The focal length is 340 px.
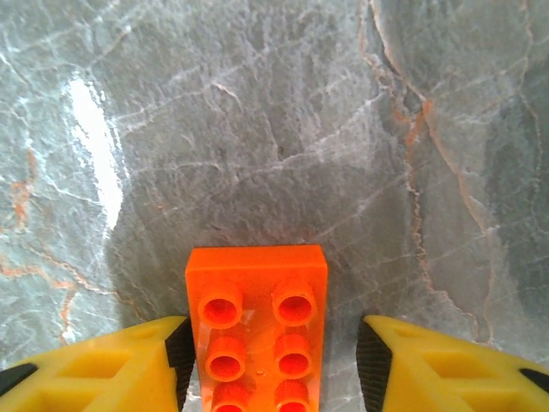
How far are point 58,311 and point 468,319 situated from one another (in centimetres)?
11.1

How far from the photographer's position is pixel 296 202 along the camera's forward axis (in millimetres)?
79

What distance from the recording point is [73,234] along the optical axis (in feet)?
0.260

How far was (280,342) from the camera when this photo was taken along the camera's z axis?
0.077m

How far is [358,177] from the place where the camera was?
0.077 meters

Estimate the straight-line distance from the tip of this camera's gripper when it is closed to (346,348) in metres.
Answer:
0.022

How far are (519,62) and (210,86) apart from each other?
0.064 meters

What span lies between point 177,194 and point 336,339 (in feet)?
0.195

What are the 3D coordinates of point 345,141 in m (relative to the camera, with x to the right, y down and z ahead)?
(0.016, -0.014, 0.073)

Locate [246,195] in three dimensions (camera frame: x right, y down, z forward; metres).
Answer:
(-0.005, -0.003, 0.077)

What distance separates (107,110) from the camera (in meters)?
0.069

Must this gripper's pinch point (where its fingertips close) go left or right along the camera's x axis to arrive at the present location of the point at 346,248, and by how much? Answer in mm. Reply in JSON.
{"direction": "right", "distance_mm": 18}

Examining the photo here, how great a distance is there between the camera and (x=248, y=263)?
2.92 inches

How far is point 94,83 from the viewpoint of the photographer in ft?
0.220

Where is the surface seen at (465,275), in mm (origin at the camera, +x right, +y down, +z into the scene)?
(51, 18, 88)

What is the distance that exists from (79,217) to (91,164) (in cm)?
1.4

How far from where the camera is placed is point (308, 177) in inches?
3.00

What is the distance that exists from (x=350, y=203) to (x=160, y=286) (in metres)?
0.052

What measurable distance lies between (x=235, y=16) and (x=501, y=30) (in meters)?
0.053

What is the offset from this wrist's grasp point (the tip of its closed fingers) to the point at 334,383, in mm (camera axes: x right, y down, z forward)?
(18, 18, 8)

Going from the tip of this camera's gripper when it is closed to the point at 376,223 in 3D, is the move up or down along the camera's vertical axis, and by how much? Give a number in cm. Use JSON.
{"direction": "up", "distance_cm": 3.1}

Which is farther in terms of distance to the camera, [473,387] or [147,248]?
[147,248]

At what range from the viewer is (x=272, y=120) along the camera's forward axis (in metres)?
0.071
